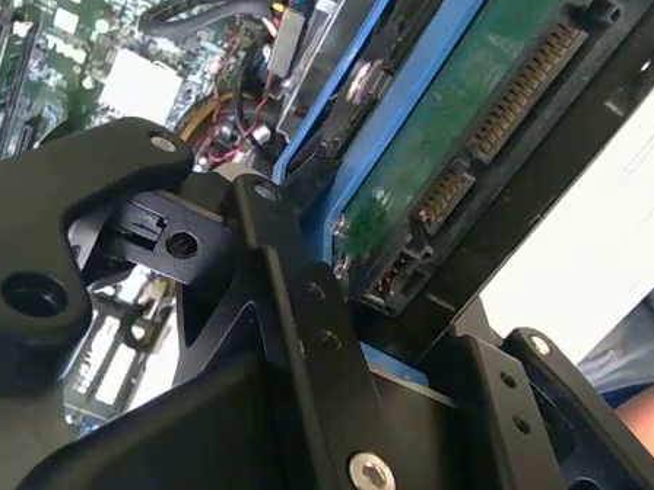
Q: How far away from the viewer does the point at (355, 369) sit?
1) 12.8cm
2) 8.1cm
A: 2
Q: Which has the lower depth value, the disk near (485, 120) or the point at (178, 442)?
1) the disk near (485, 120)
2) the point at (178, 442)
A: 2
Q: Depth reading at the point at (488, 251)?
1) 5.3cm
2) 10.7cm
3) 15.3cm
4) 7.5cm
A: 2
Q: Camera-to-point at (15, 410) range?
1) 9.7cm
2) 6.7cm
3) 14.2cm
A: 2
